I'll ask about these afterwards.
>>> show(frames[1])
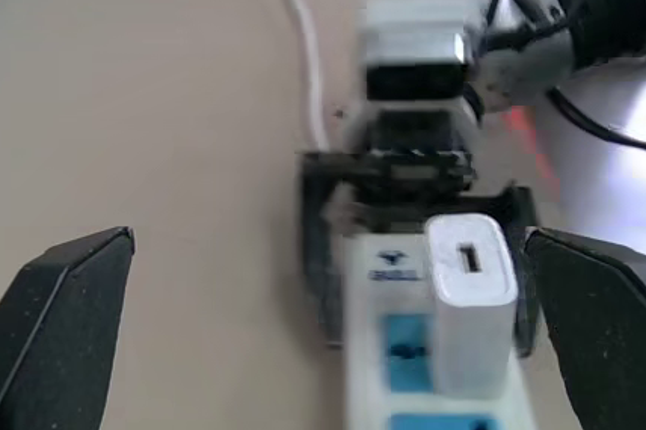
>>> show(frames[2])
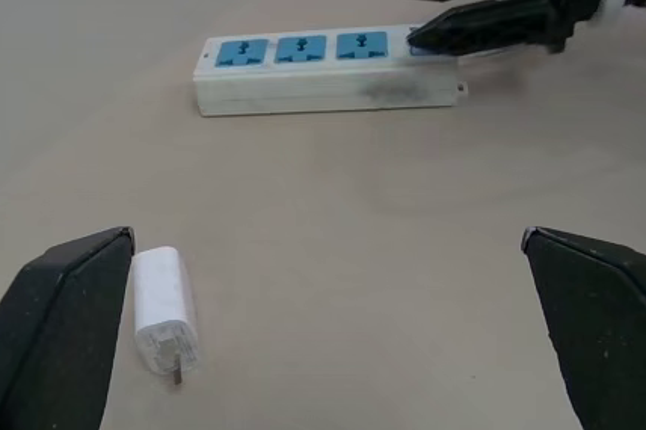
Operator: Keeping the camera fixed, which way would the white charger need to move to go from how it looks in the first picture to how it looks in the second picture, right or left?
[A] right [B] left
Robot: B
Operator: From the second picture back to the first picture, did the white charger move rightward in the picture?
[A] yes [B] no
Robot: A
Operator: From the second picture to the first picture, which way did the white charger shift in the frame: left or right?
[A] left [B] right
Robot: B
